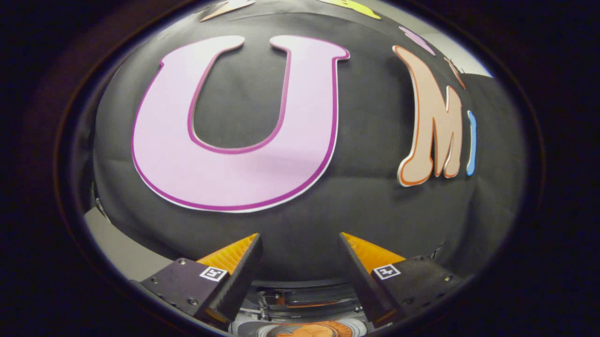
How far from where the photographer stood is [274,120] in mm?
146

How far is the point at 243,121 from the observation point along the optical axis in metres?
0.139

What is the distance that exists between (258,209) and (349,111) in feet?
0.542

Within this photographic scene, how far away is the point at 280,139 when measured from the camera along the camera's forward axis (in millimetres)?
150

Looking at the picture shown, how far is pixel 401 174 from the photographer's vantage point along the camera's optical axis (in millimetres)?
178

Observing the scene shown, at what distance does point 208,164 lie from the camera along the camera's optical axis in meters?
0.133

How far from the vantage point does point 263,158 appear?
0.148m

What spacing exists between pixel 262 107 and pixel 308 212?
14.2 centimetres

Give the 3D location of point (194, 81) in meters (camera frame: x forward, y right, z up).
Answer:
(0.111, -0.128, 0.126)

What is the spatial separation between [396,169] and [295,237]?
0.178 metres

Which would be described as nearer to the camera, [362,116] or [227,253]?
[227,253]

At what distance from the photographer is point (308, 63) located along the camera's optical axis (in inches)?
5.61

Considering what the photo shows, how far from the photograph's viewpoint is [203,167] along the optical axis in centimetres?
13.2

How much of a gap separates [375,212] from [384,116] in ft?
0.513

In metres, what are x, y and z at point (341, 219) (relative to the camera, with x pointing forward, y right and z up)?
(0.185, 0.048, -0.066)

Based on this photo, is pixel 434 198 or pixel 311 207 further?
pixel 434 198

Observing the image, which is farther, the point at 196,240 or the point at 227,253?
the point at 196,240
